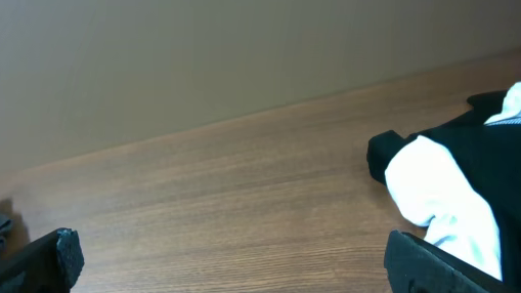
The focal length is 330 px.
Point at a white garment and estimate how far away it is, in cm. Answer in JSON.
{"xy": [437, 200], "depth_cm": 28.6}
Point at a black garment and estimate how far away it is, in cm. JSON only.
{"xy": [508, 156], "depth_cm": 32.0}
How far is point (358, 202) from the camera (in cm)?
35.3
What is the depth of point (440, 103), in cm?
46.7
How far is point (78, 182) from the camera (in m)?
0.612
